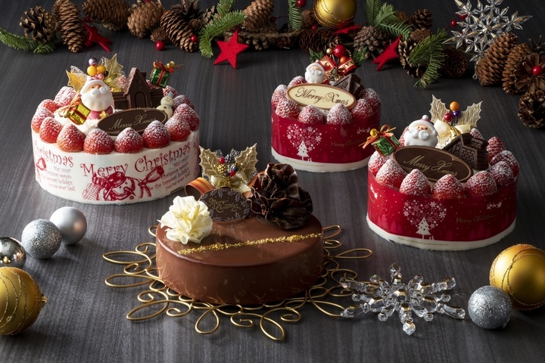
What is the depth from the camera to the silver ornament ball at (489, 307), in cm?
111.7
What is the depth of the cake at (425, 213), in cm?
132.4
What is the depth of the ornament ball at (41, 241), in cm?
125.7
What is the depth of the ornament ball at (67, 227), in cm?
126.0
